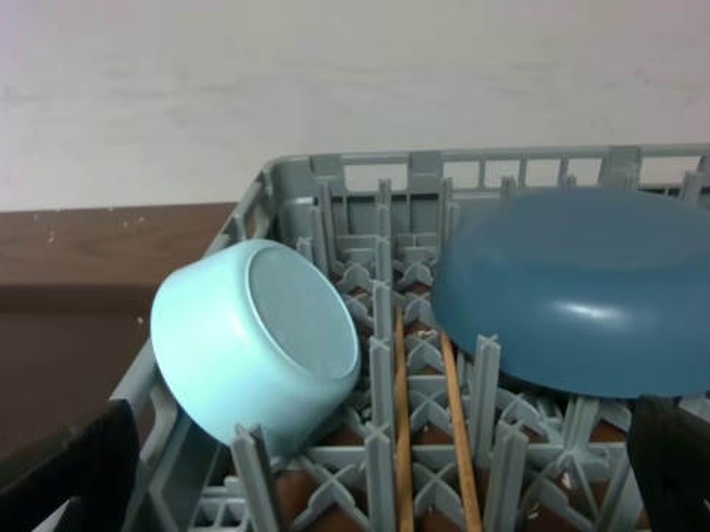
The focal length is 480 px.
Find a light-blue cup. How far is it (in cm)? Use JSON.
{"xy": [256, 345], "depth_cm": 21.6}
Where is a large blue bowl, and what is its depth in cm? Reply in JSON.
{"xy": [614, 282], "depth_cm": 23.6}
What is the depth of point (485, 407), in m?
0.252
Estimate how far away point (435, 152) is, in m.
0.457
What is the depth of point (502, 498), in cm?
20.2
